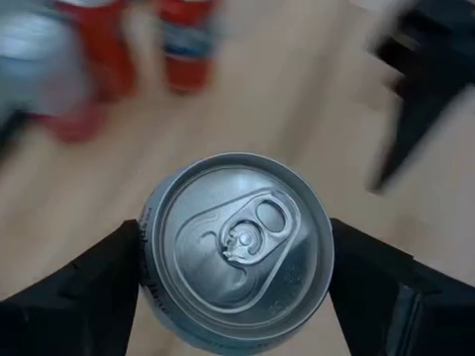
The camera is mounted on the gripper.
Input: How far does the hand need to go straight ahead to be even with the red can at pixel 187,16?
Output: 8.0 inches.
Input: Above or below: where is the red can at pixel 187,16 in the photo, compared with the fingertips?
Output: Above.
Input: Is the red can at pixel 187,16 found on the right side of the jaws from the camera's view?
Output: No.
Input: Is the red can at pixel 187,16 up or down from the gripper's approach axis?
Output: Up.
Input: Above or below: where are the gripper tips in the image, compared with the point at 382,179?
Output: Below.
